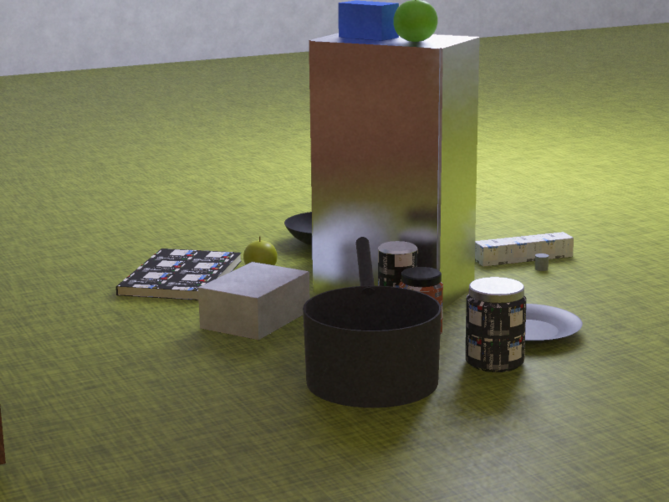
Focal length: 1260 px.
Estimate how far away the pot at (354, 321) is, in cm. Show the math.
Real span ≈ 19.3 cm
Opposite edges: (304, 319), (440, 325)
Span in the image = √((440 − 304)² + (325 − 319)²) = 136 px
Distance from the camera = focal length × real span / span in the image = 1260 × 19.3 / 136 = 178.8 cm
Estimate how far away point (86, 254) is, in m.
2.498
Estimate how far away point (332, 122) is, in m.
2.148
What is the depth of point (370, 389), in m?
1.759
